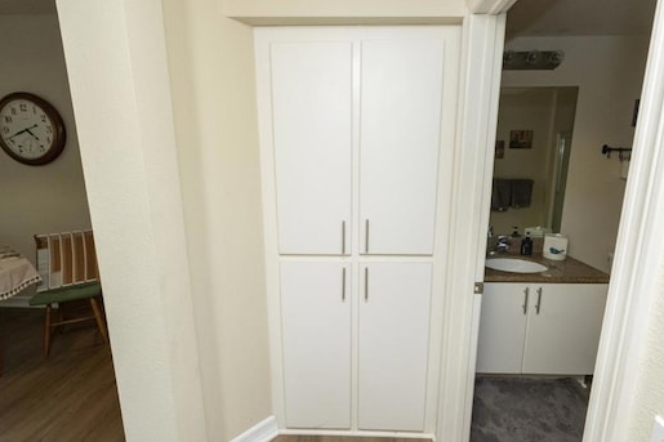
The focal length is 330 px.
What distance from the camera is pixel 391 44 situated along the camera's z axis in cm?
155

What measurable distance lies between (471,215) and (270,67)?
3.87ft

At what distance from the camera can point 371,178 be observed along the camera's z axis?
1646 mm

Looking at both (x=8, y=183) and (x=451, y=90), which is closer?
(x=451, y=90)

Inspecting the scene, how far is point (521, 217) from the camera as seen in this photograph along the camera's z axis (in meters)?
2.52

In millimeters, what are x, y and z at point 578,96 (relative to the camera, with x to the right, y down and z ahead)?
(1762, -887, 2287)

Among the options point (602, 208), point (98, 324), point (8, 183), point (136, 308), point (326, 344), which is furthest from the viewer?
point (8, 183)

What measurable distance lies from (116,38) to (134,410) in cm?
126

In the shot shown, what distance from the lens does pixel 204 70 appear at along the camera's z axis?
1436 millimetres

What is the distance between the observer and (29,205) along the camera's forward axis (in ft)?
11.3

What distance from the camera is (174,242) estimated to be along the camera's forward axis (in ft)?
4.01

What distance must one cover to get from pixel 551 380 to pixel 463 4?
8.42 ft

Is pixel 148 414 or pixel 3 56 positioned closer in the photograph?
pixel 148 414

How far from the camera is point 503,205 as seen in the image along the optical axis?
2510 millimetres

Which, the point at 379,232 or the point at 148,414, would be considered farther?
the point at 379,232

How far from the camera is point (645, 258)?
507 mm

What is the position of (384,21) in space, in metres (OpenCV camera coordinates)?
(0.25, -0.90, 1.52)

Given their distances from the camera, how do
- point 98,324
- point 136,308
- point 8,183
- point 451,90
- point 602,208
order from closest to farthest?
point 136,308 < point 451,90 < point 602,208 < point 98,324 < point 8,183

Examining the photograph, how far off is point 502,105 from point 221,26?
1945 millimetres

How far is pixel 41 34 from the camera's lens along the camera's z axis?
320 cm

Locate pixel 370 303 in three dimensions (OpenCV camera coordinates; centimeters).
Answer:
(22, 45, 176)

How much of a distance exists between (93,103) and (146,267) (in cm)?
52

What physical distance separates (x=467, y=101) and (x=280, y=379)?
1749 millimetres
